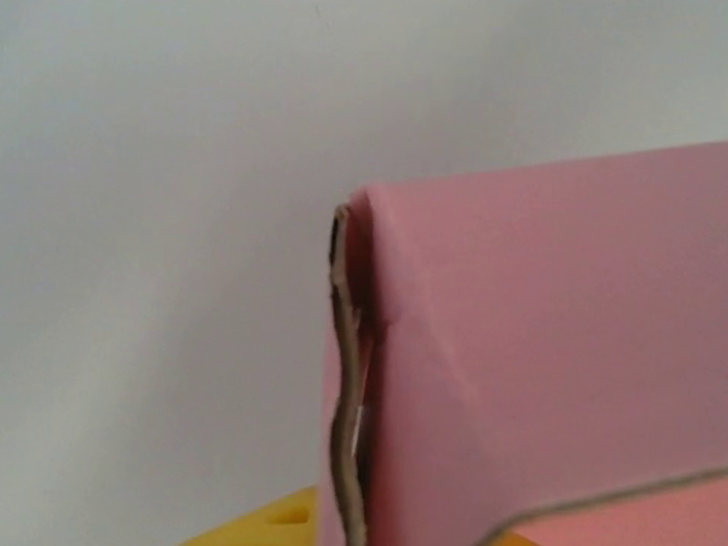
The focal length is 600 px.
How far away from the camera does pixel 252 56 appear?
0.262 m

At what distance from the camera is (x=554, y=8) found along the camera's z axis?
0.257m

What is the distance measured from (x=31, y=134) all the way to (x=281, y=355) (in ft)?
0.496

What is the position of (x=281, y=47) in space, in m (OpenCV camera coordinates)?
(-0.036, -0.098, 0.261)

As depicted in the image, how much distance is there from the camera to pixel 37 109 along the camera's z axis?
266 millimetres

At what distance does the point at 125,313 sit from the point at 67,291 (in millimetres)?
29

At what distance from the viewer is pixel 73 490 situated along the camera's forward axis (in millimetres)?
275

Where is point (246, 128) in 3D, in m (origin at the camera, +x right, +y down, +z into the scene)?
(-0.052, -0.064, 0.264)

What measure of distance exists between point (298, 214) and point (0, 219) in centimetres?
13.8

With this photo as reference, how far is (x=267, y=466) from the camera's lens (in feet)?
0.891

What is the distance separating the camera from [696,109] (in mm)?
258

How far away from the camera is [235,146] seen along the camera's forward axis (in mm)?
264

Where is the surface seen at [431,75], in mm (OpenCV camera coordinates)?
(29, -85, 260)

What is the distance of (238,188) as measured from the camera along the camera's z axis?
26.5cm

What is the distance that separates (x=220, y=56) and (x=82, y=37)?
0.206 ft

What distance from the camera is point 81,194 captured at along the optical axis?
0.267 metres

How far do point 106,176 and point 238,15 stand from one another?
0.092m

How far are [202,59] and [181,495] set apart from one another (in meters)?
0.199
